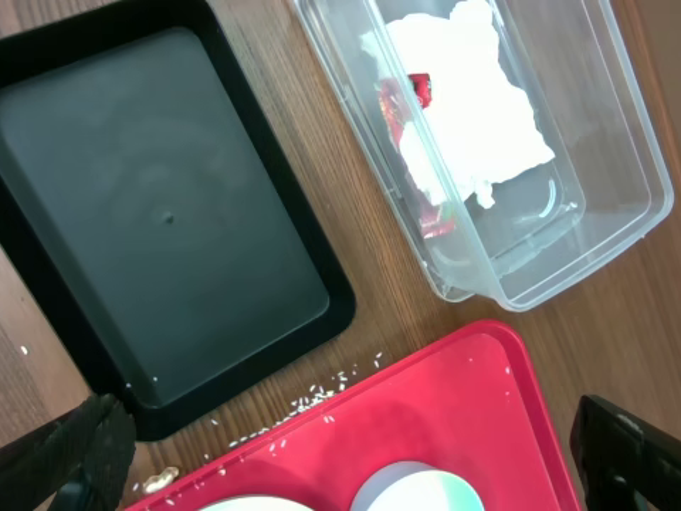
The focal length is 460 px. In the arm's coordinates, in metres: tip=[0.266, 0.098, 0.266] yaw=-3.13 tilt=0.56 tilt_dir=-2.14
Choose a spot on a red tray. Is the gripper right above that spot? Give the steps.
Red tray: pixel (447, 410)
Going straight down, the gripper lands at: (235, 300)
Offset right in the image ≈ 0.190 m
Offset up in the image ≈ -0.105 m
Image right, in the arm's axes = (cos(yaw), sin(yaw)) = (cos(-3.13), sin(-3.13)) = (-1.000, -0.012)
Image up, in the arm's axes = (-sin(yaw), cos(yaw)) = (0.012, -1.000)
Move = offset right × image right + offset up × image up = 0.190 × (-1.000, -0.012) + (-0.105) × (0.012, -1.000) = (-0.191, 0.103) m
Goal = tip + move = (0.266, 0.098) + (-0.191, 0.103) = (0.075, 0.201) m
Length of the move = √((-0.191)² + 0.103²) = 0.217 m
Lined up (within 0.02 m)? 0.217 ≥ 0.02, so no
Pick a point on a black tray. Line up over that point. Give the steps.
Black tray: pixel (94, 119)
Going straight down, the gripper lands at: (235, 300)
Offset right in the image ≈ -0.100 m
Offset up in the image ≈ 0.132 m
Image right, in the arm's axes = (cos(yaw), sin(yaw)) = (cos(-3.13), sin(-3.13)) = (-1.000, -0.012)
Image up, in the arm's axes = (-sin(yaw), cos(yaw)) = (0.012, -1.000)
Move = offset right × image right + offset up × image up = -0.100 × (-1.000, -0.012) + 0.132 × (0.012, -1.000) = (0.102, -0.131) m
Goal = tip + move = (0.266, 0.098) + (0.102, -0.131) = (0.368, -0.033) m
Length of the move = √(0.102² + (-0.131)²) = 0.166 m
Lined up to begin with (within 0.02 m)? 0.166 ≥ 0.02, so no
